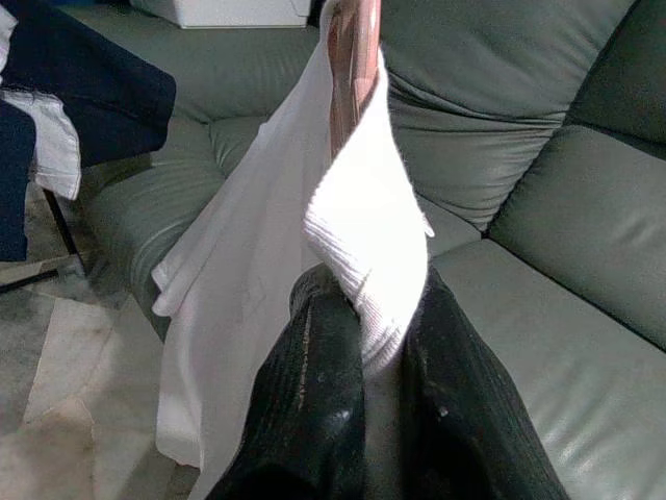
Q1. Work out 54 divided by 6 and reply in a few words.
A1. It is 9

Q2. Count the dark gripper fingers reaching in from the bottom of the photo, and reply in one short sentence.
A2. There are two dark gripper fingers.

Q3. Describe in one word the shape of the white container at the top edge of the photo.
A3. Rectangular

Q4. Tell me the depth offset from the shirt collar located at (365, 244) to the spot at pixel (94, 355). Use centimetres. Round it.
A4. 80

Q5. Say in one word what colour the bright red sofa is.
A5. Green

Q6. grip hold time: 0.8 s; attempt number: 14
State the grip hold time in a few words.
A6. 0.8 s

